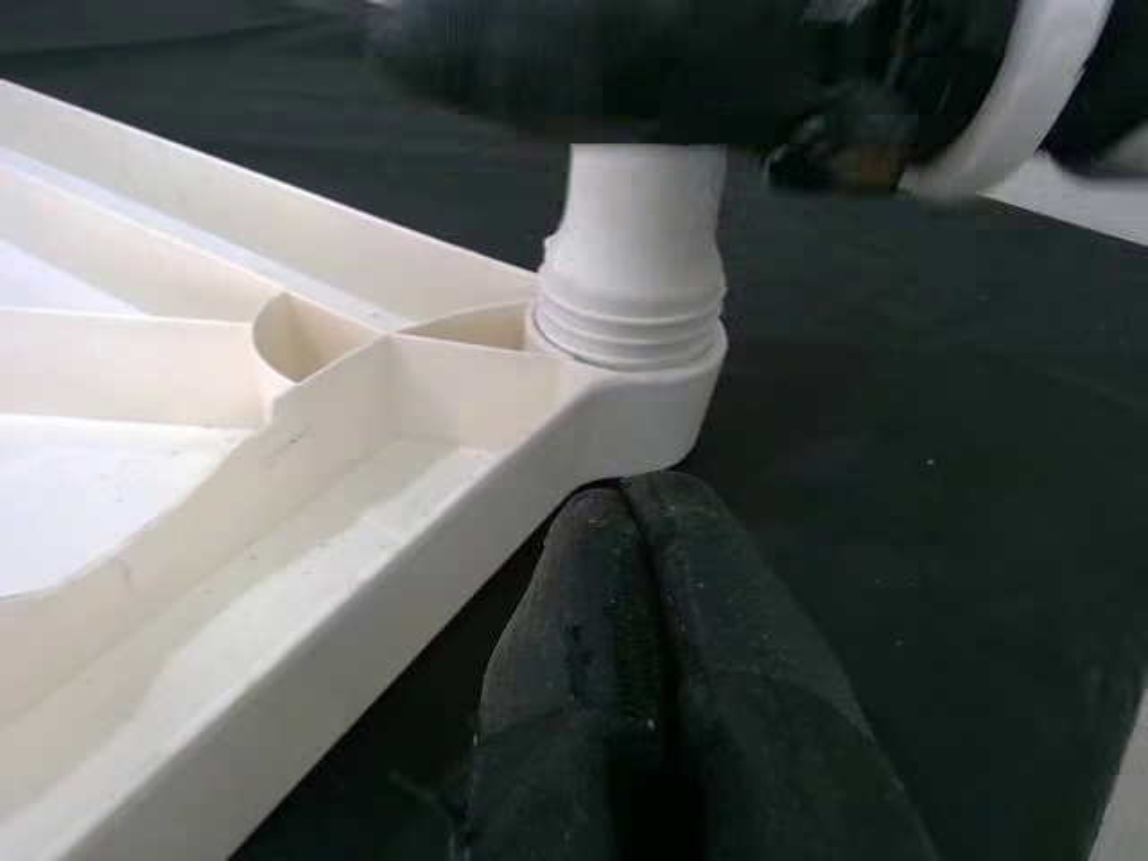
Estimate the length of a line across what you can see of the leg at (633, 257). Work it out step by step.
Actual size ≈ 4.6 cm
Opposite edges: (544, 257), (720, 257)
Size in the image = 720 - 544 = 176 px
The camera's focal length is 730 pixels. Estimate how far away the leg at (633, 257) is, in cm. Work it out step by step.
Depth = focal length × actual size / size in the image = 730 × 4.6 / 176 = 19.1 cm
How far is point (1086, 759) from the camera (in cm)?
16.9
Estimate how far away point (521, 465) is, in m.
0.176
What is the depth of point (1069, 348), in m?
0.323
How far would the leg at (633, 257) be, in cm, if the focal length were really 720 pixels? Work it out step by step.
Depth = focal length × actual size / size in the image = 720 × 4.6 / 176 = 18.8 cm
